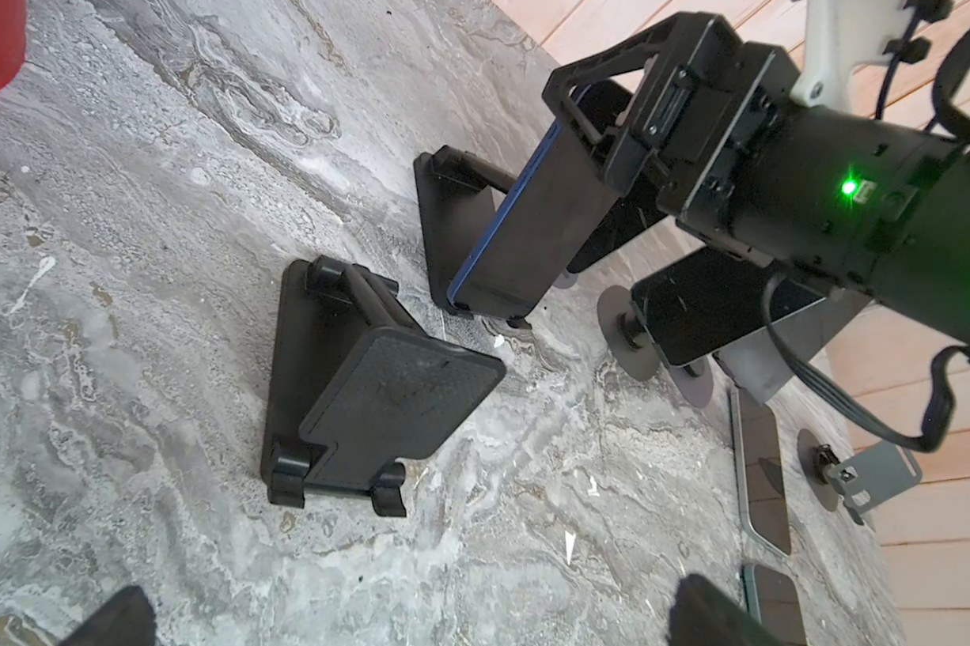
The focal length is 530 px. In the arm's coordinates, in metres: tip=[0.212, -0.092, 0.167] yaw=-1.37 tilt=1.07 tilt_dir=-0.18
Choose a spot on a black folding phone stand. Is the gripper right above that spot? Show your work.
Black folding phone stand: at (376, 387)
Spot straight below the gripper: (179, 616)
Gap right in the image ≈ 0.044 m
Gap up in the image ≈ 0.074 m
Image right, in the arm's axes = (cos(yaw), sin(yaw)) = (cos(-1.37), sin(-1.37)) = (0.199, -0.980)
Image up, in the arm's axes = (-sin(yaw), cos(yaw)) = (0.980, 0.199)
Move = gap right * image right + gap up * image up = 0.044 * (0.199, -0.980) + 0.074 * (0.980, 0.199) = (0.081, -0.028) m
Target = tip + move = (0.212, -0.092) + (0.081, -0.028) = (0.293, -0.120) m
Distance to move = sqrt(0.081^2 + (-0.028)^2) = 0.086 m
Lined up (within 0.02 m)? 0.086 >= 0.02, so no
